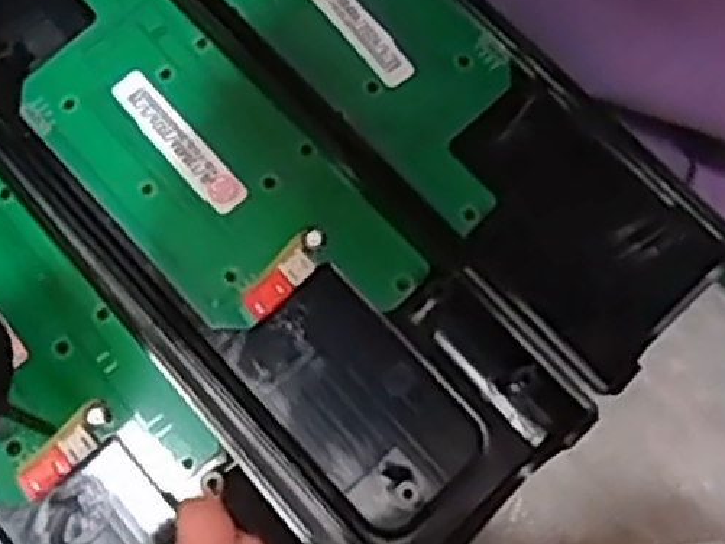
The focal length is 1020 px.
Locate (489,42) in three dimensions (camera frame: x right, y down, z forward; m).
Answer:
(0.037, -0.067, 0.297)

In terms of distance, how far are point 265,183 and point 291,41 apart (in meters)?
0.04

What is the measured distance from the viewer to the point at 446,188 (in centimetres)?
28.4

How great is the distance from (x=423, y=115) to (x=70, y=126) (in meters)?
0.10

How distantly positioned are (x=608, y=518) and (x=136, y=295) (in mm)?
138

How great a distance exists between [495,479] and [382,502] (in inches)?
1.18

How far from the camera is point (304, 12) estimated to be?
291 millimetres

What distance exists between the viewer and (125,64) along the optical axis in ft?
0.92

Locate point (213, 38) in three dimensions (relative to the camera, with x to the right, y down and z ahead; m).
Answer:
(-0.043, -0.067, 0.285)

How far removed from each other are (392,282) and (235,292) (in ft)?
0.14

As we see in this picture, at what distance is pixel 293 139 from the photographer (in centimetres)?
28.1

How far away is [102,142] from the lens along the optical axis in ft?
0.91

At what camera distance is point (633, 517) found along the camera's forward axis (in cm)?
28.4

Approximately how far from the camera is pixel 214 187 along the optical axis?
0.28 meters

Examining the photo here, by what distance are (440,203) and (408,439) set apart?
0.210ft

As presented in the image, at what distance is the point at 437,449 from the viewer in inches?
10.99

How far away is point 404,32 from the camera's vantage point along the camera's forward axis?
29.3 centimetres

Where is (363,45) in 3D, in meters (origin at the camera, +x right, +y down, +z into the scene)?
(0.000, -0.066, 0.291)
